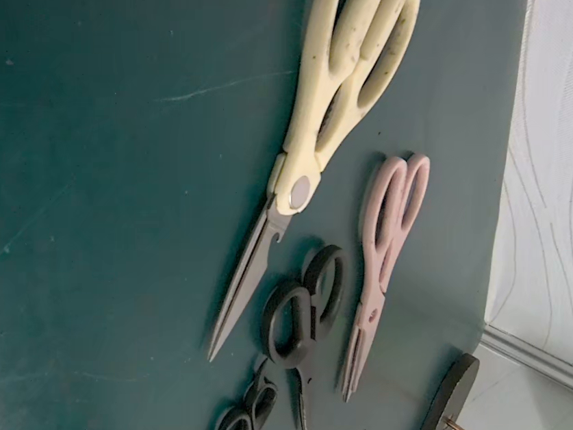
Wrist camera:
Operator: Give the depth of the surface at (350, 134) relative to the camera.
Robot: 10.2 in or so.
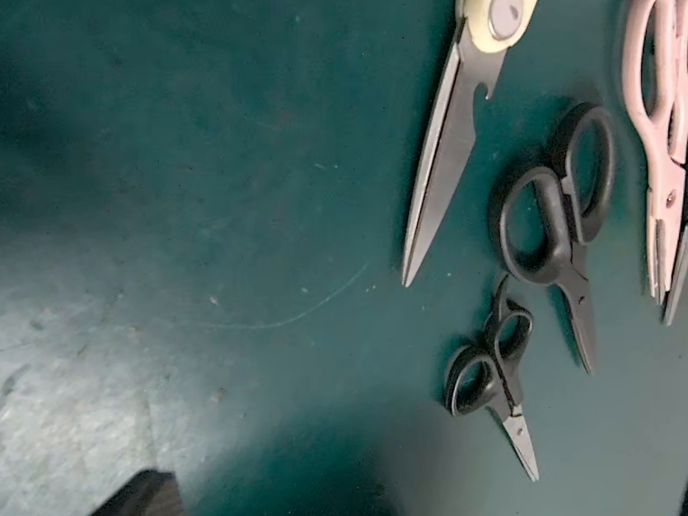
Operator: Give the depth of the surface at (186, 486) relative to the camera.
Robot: 6.6 in or so.
